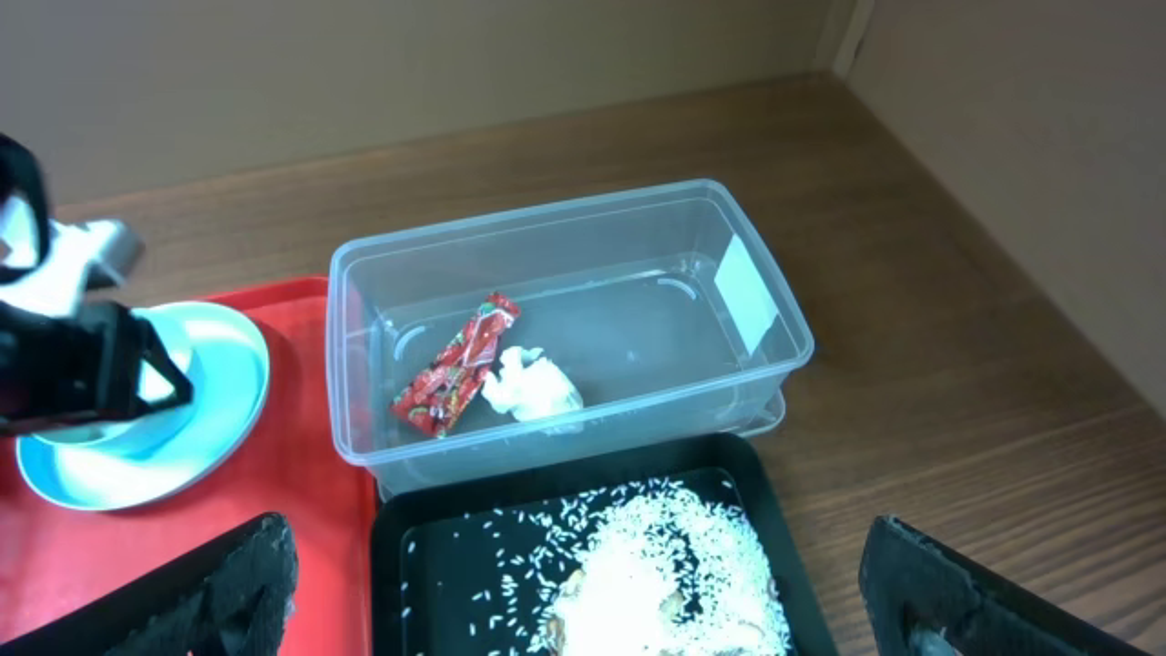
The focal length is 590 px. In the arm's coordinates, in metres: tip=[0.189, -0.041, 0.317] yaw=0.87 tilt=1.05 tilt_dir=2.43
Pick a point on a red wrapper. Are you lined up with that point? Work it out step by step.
Red wrapper: at (430, 403)
Going straight down, the gripper lands: below the image
Offset right in the image ≈ -0.111 m
Offset up in the image ≈ 0.190 m
Image right, in the arm's axes = (cos(yaw), sin(yaw)) = (cos(0.87), sin(0.87)) = (0.645, 0.764)
Image up, in the arm's axes = (-sin(yaw), cos(yaw)) = (-0.764, 0.645)
Move = offset right × image right + offset up × image up = -0.111 × (0.645, 0.764) + 0.190 × (-0.764, 0.645) = (-0.217, 0.038) m
Goal = tip + move = (0.189, -0.041) + (-0.217, 0.038) = (-0.028, -0.003) m
Length of the move = √((-0.217)² + 0.038²) = 0.220 m
Lined up (within 0.02 m)? 0.220 ≥ 0.02, so no
